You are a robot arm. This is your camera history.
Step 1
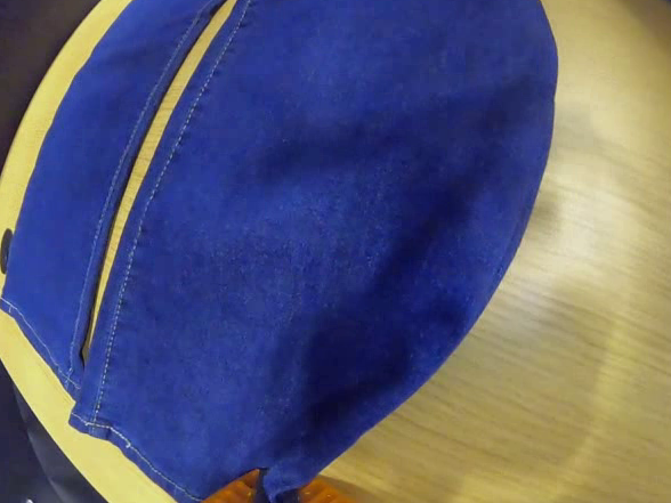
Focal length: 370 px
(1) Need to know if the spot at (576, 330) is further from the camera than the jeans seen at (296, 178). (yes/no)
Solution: no
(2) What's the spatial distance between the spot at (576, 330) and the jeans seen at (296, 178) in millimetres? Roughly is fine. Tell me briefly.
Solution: Roughly 116 mm in a straight line.
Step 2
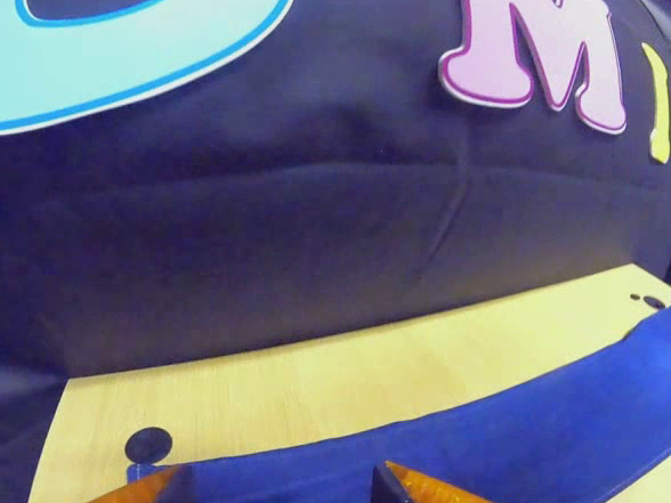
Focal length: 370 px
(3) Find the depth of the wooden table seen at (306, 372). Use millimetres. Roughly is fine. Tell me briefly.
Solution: The wooden table seen at (306, 372) sits about 403 mm away.
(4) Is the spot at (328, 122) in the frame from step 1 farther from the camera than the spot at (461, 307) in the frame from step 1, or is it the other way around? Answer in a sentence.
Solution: The spot at (328, 122) in the frame from step 1 sits farther back.
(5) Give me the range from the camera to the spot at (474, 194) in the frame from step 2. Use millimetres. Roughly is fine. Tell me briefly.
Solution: About 355 mm from the camera.
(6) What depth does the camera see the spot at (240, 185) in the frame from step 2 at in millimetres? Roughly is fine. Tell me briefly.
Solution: Its depth is about 269 mm.
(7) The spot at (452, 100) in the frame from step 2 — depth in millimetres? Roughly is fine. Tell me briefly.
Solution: The depth is 276 mm.
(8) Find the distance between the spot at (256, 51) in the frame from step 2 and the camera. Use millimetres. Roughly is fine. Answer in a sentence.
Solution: The spot at (256, 51) in the frame from step 2 sits about 207 mm away.
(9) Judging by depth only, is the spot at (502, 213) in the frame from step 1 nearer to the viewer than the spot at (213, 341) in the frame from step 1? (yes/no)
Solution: yes
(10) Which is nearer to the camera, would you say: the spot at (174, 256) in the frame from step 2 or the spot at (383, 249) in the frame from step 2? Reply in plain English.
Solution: The spot at (174, 256) in the frame from step 2, by the look of it.
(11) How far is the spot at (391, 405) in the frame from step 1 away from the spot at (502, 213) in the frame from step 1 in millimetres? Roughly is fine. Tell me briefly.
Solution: They're about 80 mm apart.
